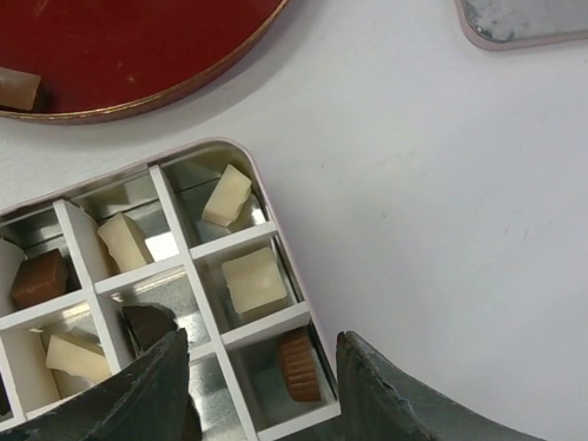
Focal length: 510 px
Q: does the gripper's pointing line pass within 3.5 cm of the glossy red plate near [124, 54]
Return a boolean.
A: false
Q: How far ahead of the fingertips is the glossy red plate near [124, 54], measured along the gripper's pointing direction?
A: 20.8 cm from the fingertips.
Q: Sideways adjustment for the chocolate near [38, 284]?
A: Close to 10.5 cm left.
Q: What's the along-axis gap between the gripper tips and the chocolate near [38, 284]?
A: 6.9 cm along the approach axis.
